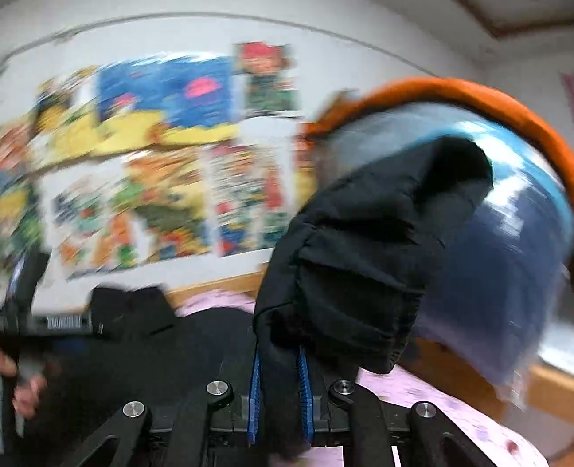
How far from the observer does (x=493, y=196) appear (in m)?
0.219

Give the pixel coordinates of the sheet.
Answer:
(472, 427)

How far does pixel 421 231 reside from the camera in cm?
7.9

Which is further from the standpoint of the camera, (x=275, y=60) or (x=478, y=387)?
(x=275, y=60)

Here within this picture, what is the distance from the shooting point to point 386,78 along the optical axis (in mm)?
1185

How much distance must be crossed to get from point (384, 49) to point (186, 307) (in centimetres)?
154.3

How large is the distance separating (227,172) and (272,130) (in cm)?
23.3

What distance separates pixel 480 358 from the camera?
221 mm

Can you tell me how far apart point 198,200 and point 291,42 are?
78.5 cm

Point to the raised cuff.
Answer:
[361, 267]

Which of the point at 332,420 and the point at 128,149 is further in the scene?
the point at 128,149

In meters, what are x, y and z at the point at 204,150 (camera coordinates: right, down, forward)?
(-0.269, -0.281, 0.852)

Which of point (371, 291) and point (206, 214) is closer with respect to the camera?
point (371, 291)

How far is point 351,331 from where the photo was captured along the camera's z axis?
0.081 m

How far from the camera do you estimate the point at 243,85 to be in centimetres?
89.2

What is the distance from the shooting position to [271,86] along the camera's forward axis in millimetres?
936

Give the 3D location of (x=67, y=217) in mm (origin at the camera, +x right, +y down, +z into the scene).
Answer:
(-697, -76, 666)

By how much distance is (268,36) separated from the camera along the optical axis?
91.9 cm

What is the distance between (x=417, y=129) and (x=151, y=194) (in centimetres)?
76.1
